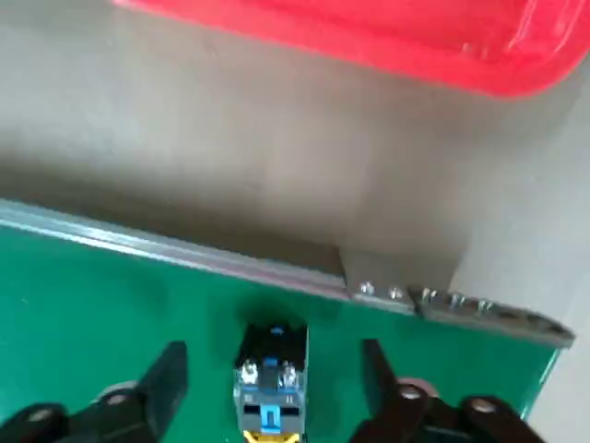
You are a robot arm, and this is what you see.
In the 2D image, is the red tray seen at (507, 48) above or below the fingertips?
above
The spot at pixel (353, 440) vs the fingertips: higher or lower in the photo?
lower
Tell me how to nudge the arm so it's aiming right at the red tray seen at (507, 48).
0.127 m to the right / 0.147 m up
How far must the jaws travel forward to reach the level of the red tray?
approximately 0.061 m
